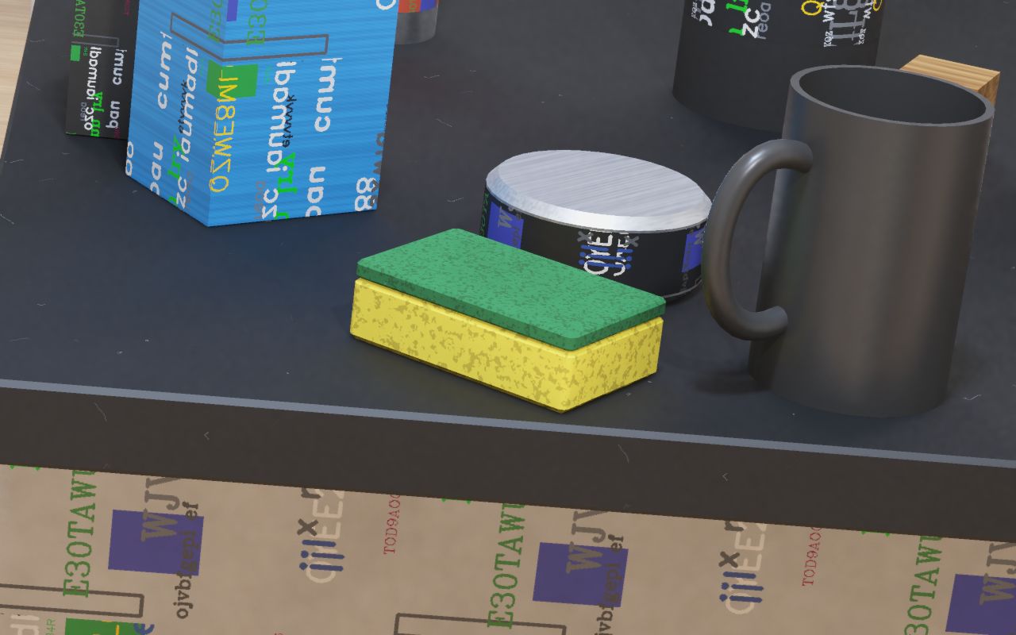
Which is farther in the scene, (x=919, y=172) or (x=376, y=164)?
(x=376, y=164)

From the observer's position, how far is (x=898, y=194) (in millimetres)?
1123

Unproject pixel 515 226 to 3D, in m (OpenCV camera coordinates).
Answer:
(0.003, -0.033, 1.224)

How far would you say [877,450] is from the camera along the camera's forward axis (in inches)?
44.20

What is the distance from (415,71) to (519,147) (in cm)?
10.8

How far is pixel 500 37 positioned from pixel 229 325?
430 millimetres

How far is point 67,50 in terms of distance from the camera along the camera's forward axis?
1.457 m

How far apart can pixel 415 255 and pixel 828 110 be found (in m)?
0.153

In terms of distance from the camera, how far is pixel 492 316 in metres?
1.125

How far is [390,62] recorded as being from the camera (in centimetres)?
127.8

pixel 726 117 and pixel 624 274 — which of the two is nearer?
pixel 624 274

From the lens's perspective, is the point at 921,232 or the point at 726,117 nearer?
the point at 921,232

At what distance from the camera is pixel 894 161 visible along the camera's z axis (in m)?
1.119

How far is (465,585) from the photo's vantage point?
74.64 inches

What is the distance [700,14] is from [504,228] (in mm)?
275

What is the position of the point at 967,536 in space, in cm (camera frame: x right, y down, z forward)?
(15.5, 7.4, 113.5)

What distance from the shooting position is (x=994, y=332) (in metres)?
1.248
